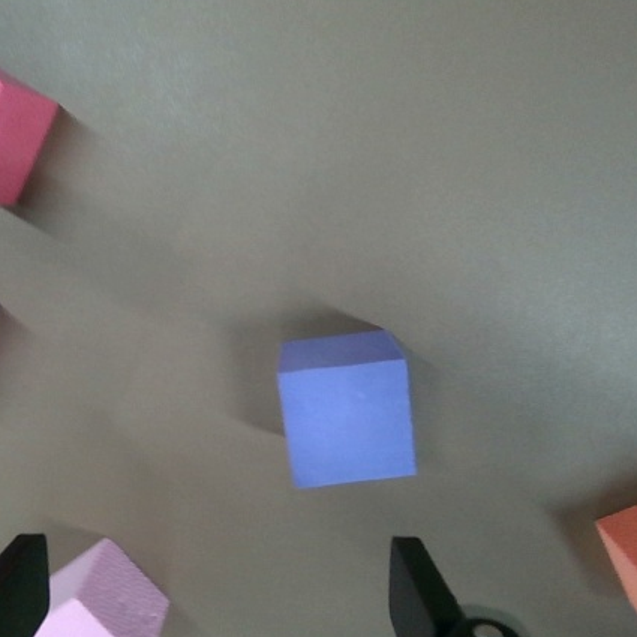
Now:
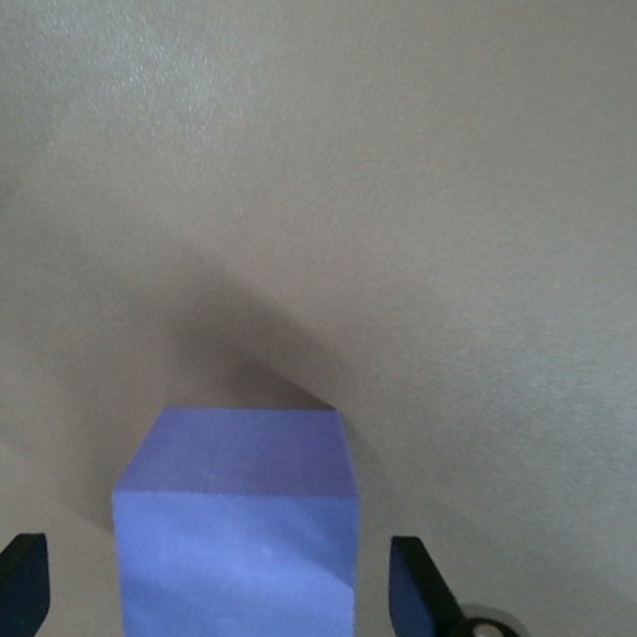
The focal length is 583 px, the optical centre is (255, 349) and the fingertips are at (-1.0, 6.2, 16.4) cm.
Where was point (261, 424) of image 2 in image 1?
[344, 340]
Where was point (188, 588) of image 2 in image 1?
[321, 421]
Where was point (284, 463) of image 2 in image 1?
[361, 352]
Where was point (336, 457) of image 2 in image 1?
[389, 346]
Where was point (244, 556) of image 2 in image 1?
[350, 400]
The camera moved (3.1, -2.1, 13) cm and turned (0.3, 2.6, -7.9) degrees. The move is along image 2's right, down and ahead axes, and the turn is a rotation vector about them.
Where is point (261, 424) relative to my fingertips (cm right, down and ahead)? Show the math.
In image 1: (344, 340)
Lens distortion: small
With the camera's turn undone = (344, 340) rotated by (-0.3, -2.6, 7.9) degrees = (317, 354)
Disparity in y = 354 - 424 = -70 px
Pixels from centre = 354 - 349 = 5 px
Depth = (focal length * move down - pixels from centre * move ahead) / disparity = (583 * (-2.1) - 5 * 13) / (-70) = (-1224.3 - 65) / (-70) = -1289.3 / (-70) = 18.4 cm
Right of the camera = (x - centre x) * depth / focal length = (261 - 255) * 18.4 / 583 = 0.2 cm
Down from the camera = (y - centre y) * depth / focal length = (424 - 349) * 18.4 / 583 = 2.4 cm
From the fingertips = (right, down, depth) - fingertips = (0.2, 2.4, 18.4) - (-1.0, 6.2, 16.4) = (1.2, -3.8, 2.0) cm
Between the fingers? no
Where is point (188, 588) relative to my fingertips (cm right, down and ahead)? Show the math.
In image 1: (321, 421)
Lens distortion: small
With the camera's turn undone = (321, 421) rotated by (-0.3, -2.6, 7.9) degrees = (284, 430)
Disparity in y = 430 - 588 = -158 px
Pixels from centre = 430 - 349 = 81 px
Depth = (focal length * move down - pixels from centre * move ahead) / disparity = (583 * (-2.1) - 81 * 13) / (-158) = (-1224.3 - 1053) / (-158) = -2277.3 / (-158) = 14.4 cm
Right of the camera = (x - centre x) * depth / focal length = (188 - 255) * 14.4 / 583 = -1.7 cm
Down from the camera = (y - centre y) * depth / focal length = (588 - 349) * 14.4 / 583 = 5.9 cm
From the fingertips = (right, down, depth) - fingertips = (-1.7, 5.9, 14.4) - (-1.0, 6.2, 16.4) = (-0.7, -0.3, -2.0) cm
Between the fingers? yes
